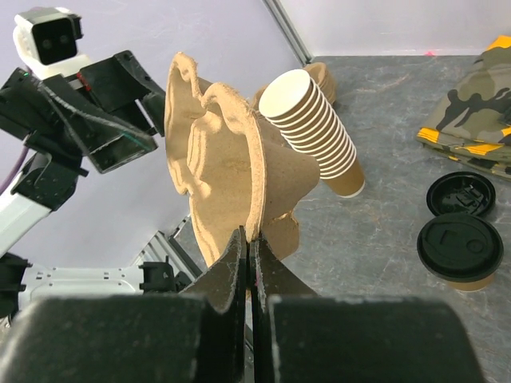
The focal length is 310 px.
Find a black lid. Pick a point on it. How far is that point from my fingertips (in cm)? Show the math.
Where the fingertips would meet: at (249, 235), depth: about 14.9 cm
Black lid: at (460, 247), depth: about 36.3 cm
Forward = object depth - fingertip depth = 36.3 - 14.9 = 21.4 cm
Right of the fingertips: about 24.4 cm
Down from the fingertips: about 4.4 cm
Total distance = sqrt(forward^2 + right^2 + down^2) = sqrt(21.4^2 + 24.4^2 + 4.4^2) = 32.8 cm
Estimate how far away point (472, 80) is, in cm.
54.5
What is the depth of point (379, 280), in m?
0.498
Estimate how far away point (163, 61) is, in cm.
79.6
